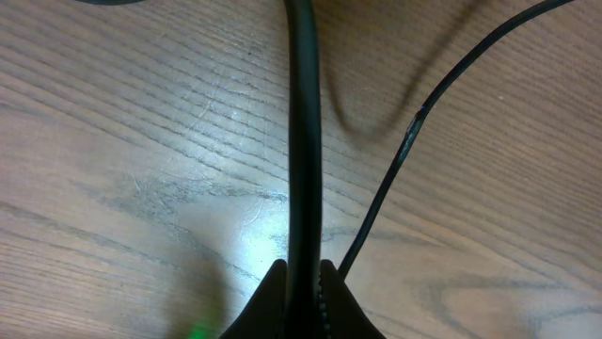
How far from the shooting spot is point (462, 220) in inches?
7.80

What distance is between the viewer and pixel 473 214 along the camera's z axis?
0.644 ft

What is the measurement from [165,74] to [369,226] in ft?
0.48

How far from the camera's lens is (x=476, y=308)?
233 millimetres

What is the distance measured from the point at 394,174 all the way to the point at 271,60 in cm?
9.6

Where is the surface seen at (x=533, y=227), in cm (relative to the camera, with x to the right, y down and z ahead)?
(15.5, 3.9, 20.3)

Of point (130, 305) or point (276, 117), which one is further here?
point (130, 305)

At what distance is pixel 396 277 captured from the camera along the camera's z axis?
216 mm

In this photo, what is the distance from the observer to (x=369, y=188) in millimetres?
186

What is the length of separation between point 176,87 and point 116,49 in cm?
3.2

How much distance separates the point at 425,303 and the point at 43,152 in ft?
0.88

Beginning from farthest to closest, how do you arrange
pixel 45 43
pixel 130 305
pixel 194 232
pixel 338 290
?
pixel 130 305 > pixel 194 232 > pixel 45 43 > pixel 338 290

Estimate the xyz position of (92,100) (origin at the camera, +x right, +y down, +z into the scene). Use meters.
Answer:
(-0.109, -0.036, 0.157)

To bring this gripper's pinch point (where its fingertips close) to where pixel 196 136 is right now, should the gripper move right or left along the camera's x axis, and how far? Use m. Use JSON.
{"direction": "left", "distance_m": 0.058}

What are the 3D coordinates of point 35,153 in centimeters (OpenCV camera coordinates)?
(-14.9, -0.9, 16.8)

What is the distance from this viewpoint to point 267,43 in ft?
0.49

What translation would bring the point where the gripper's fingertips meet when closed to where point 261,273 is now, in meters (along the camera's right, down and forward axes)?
(-0.028, 0.038, 0.115)

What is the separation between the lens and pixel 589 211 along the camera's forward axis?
0.654ft

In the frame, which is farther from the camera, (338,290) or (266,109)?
(266,109)

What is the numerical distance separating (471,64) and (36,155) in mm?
241

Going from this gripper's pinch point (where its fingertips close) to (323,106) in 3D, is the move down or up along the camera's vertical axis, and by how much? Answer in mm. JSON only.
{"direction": "up", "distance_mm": 67}

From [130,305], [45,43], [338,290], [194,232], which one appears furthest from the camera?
[130,305]

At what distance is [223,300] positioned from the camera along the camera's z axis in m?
0.22

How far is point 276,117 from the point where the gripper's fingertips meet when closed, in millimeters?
94

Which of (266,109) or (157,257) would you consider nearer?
(266,109)

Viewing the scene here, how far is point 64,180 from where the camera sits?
17.5 centimetres

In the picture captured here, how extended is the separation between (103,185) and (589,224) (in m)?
0.31
